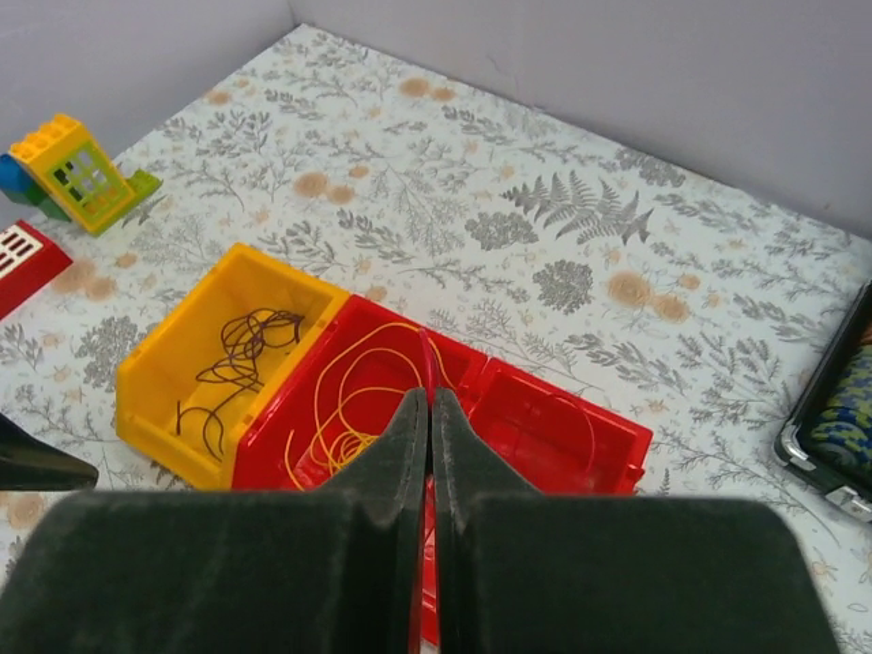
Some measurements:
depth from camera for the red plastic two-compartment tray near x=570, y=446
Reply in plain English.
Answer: Looks like 40.3 centimetres.
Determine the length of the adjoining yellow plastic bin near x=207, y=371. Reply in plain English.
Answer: It comes to about 18.0 centimetres.
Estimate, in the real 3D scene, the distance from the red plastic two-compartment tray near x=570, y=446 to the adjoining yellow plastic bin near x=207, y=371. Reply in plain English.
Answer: I'd say 31.5 centimetres.
